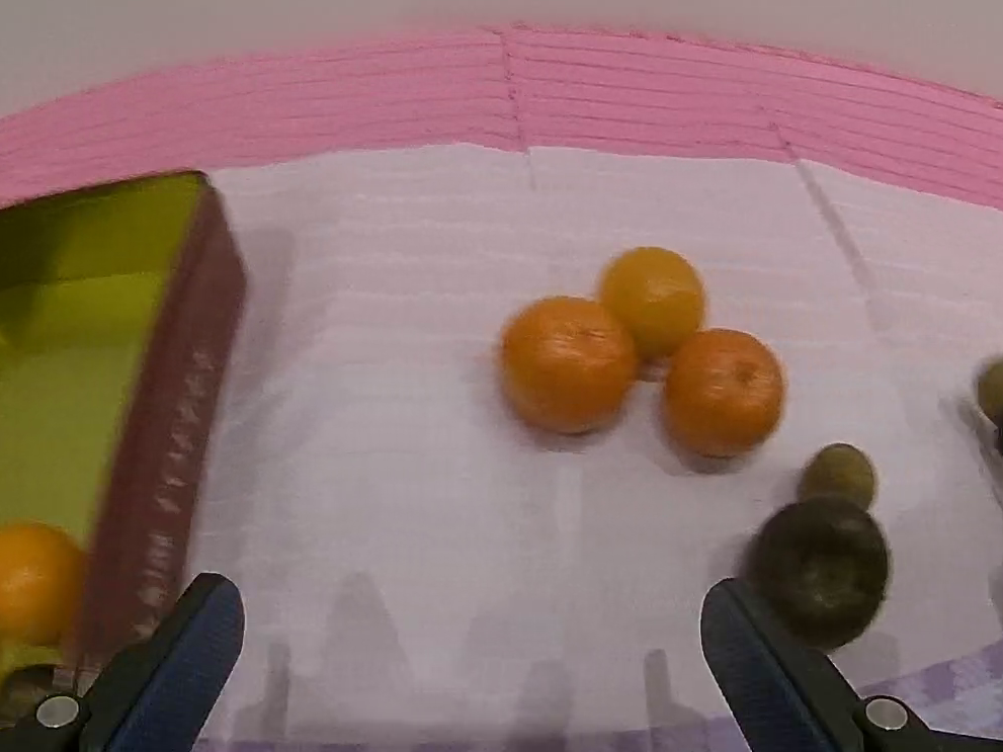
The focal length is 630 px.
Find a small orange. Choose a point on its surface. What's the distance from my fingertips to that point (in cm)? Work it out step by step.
Where the fingertips would meet: pixel (464, 572), depth ≈ 13.1 cm
Small orange: pixel (566, 351), depth ≈ 19.1 cm
Forward = object depth - fingertip depth = 19.1 - 13.1 = 6.0 cm
Right of the fingertips ≈ 3.1 cm
Down from the fingertips ≈ -5.2 cm
Total distance = √(forward² + right² + down²) = √(6.0² + 3.1² + (-5.2)²) = 8.5 cm
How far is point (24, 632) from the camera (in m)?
0.145
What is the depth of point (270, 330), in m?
0.235
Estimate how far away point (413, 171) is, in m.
0.284
